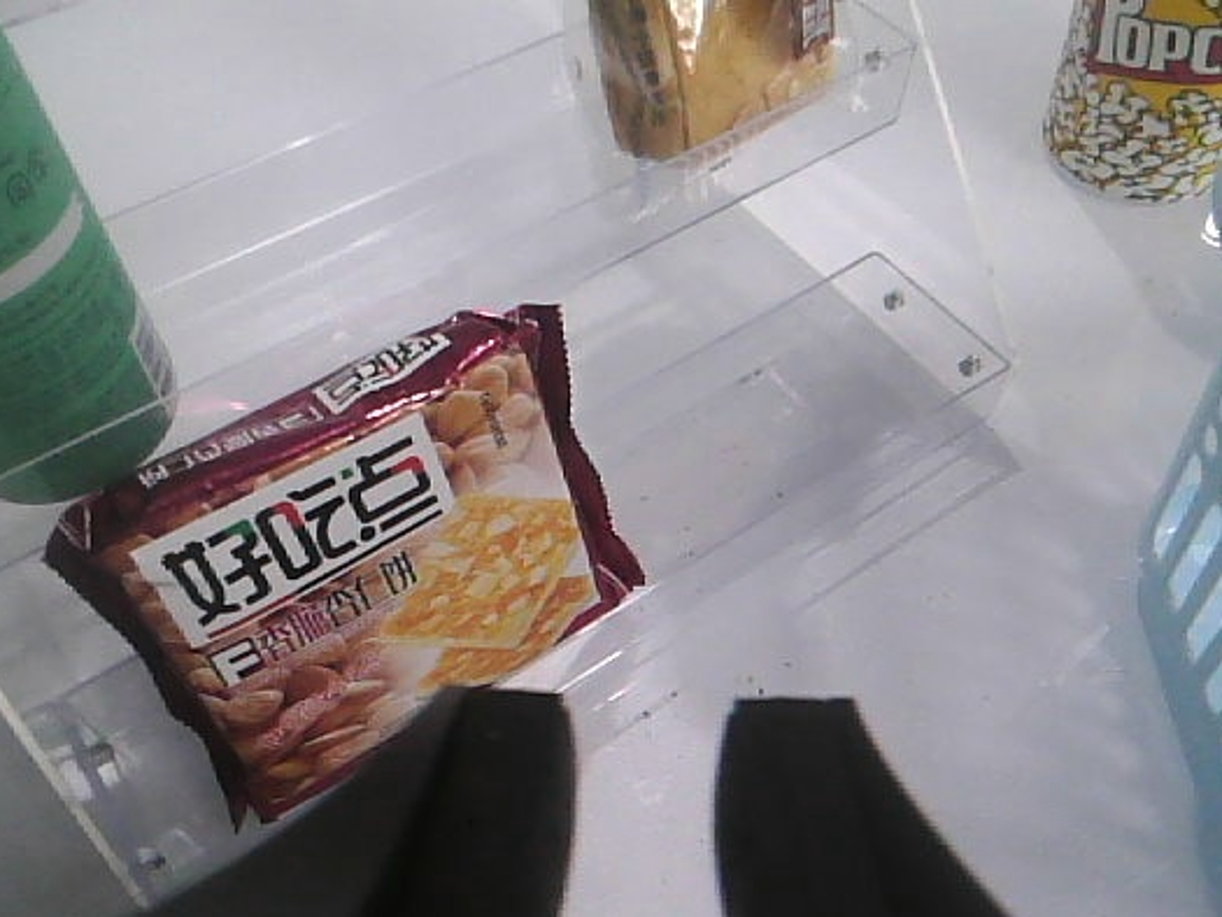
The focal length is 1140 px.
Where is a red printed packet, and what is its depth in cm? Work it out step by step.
Position in the image: (382, 541)
Opposite edges: (152, 673), (575, 437)
Apparent span = √((575 - 152)² + (673 - 437)²) = 484 px
True span ≈ 13.3 cm
Depth = focal length × true span / apparent span = 1140 × 13.3 / 484 = 31.3 cm
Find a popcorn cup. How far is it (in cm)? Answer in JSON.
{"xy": [1157, 87], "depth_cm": 48.5}
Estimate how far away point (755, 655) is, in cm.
40.6
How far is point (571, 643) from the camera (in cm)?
40.7
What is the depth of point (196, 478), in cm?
29.0
